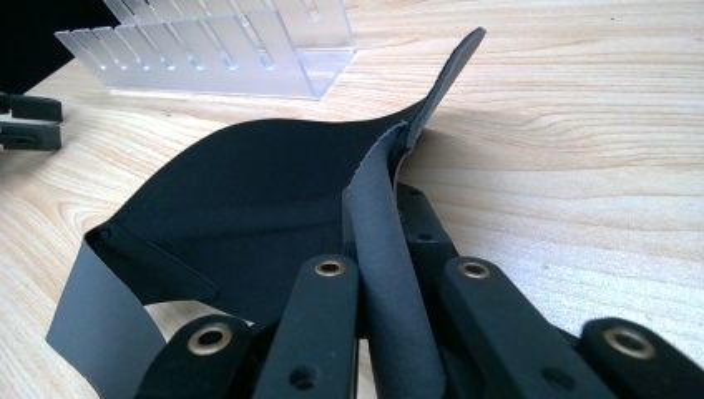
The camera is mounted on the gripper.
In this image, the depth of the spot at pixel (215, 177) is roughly 0.21 meters.
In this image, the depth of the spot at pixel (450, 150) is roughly 0.19 meters.
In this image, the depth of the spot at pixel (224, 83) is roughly 0.29 meters.
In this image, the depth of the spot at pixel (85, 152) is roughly 0.32 meters.
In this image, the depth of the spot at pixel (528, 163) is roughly 0.17 meters.
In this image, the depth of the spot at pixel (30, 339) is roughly 0.19 meters.
